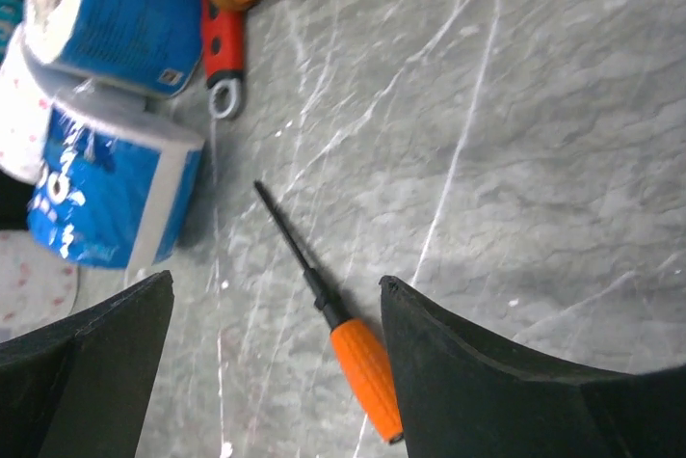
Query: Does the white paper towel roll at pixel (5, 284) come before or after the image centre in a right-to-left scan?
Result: after
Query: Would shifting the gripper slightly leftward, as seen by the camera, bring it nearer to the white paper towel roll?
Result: yes
